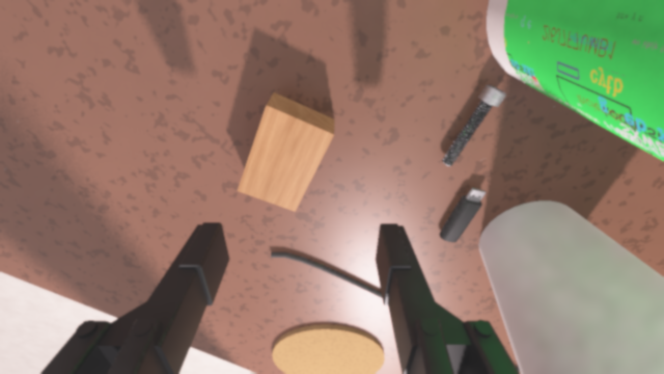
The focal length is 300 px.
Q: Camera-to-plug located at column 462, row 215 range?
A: 16 centimeters
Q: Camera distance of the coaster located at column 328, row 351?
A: 26 centimeters
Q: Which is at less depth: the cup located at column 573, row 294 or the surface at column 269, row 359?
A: the cup located at column 573, row 294
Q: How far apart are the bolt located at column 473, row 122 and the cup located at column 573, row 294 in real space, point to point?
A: 8 centimeters
